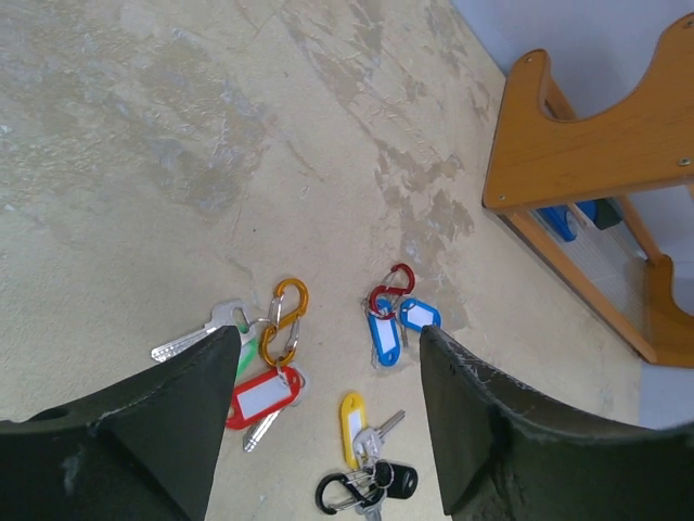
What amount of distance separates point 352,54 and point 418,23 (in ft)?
0.303

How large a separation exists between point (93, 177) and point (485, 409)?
190mm

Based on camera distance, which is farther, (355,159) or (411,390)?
(411,390)

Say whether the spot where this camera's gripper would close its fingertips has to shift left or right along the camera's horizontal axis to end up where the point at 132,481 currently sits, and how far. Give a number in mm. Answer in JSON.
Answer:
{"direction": "left", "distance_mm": 30}

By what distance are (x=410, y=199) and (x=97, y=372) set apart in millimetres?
236

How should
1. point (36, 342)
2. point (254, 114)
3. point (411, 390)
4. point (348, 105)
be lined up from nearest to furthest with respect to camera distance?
point (36, 342) < point (254, 114) < point (348, 105) < point (411, 390)

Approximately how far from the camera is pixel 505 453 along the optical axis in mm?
68

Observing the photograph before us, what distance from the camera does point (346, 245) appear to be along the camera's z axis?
0.282 meters

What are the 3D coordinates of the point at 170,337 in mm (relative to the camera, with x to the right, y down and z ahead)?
(-88, 35, 204)

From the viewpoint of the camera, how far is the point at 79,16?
0.188 m

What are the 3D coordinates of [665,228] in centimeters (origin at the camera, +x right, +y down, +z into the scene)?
(48.4, -5.5, 64.5)

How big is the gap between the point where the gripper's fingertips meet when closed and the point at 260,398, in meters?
0.105

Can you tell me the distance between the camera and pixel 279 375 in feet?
0.785

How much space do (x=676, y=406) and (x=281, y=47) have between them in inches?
29.15

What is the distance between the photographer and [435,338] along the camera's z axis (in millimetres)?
126

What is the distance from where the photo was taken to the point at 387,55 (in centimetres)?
32.3

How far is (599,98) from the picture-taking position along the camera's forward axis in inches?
18.67

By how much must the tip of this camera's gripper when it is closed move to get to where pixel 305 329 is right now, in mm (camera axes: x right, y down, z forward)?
(-20, 15, 107)

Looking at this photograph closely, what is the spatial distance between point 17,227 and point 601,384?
635 mm

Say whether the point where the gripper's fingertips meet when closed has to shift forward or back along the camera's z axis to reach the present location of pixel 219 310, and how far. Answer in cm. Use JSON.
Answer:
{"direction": "forward", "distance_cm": 7.3}

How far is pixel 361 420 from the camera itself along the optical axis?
278mm

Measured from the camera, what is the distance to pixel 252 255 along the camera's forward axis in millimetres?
236

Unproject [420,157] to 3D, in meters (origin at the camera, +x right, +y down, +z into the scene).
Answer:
(0.055, -0.086, 0.341)

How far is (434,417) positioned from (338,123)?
0.219 meters

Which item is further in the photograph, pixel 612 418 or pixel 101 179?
pixel 612 418

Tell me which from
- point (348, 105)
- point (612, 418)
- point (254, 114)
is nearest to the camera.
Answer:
point (254, 114)

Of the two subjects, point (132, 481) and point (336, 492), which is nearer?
point (132, 481)
